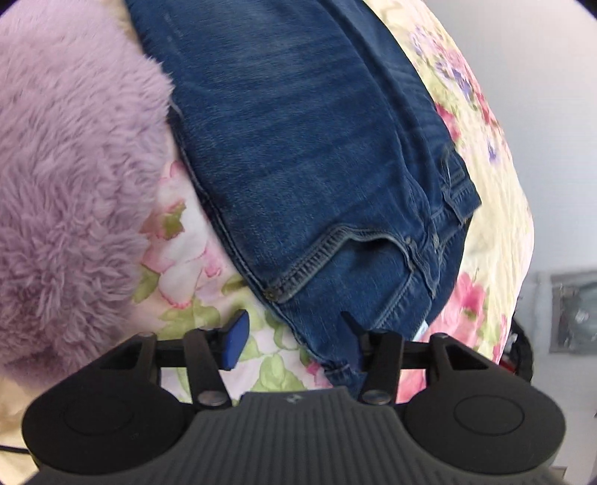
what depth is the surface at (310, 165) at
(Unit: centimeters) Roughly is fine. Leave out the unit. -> 20
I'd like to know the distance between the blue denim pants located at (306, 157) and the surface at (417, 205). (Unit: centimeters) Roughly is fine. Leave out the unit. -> 14
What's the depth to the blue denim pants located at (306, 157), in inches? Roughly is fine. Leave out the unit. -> 8
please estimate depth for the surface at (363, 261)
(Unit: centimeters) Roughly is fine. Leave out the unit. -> 20
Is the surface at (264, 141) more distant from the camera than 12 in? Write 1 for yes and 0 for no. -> 0
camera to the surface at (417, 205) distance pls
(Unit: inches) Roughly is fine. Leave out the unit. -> 10
